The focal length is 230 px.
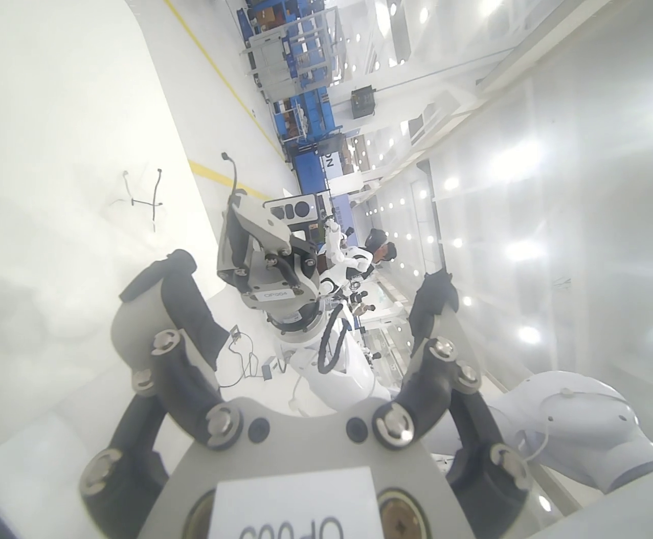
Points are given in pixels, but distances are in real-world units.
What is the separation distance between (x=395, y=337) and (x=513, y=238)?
3664mm

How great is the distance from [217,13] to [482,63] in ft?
15.812

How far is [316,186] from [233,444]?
6697 mm

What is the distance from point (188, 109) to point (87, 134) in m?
2.072

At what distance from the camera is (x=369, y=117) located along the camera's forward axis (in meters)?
5.756

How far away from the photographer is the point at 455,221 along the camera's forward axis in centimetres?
582.8

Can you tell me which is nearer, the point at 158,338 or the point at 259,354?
the point at 158,338

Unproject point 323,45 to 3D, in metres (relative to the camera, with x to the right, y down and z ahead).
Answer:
(-0.070, -4.589, 4.626)

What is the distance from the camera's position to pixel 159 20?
1643 mm

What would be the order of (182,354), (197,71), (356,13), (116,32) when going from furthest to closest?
(356,13) > (197,71) > (116,32) > (182,354)

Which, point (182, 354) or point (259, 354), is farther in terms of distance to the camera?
point (259, 354)

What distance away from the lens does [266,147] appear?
13.432 ft

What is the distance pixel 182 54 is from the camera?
1.886m

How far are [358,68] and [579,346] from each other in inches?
284.85

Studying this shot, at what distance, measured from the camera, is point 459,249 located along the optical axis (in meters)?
5.828

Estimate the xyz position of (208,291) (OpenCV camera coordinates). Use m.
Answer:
(-0.252, 0.047, 0.470)

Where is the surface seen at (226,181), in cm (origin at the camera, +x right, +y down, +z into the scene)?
(-101.3, -88.6, 222.1)

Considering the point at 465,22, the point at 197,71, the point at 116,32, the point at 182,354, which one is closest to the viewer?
the point at 182,354

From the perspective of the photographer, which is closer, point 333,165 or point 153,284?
point 153,284

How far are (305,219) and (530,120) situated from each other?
5.729 metres

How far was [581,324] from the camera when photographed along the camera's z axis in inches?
150.89

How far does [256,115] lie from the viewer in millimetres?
3894

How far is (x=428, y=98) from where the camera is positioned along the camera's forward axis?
5.372m
